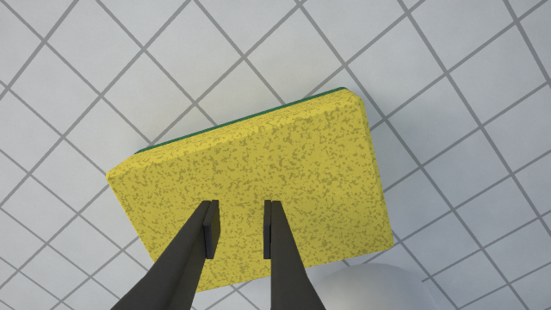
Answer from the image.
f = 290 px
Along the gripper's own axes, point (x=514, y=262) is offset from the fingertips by 5 inches to the right, 2 inches down and 1 inch forward.
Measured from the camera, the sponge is 4 inches away.
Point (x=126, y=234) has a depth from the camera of 6 inches.
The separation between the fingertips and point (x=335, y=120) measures 2 inches.
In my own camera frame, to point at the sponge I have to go up.
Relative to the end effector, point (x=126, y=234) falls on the left.
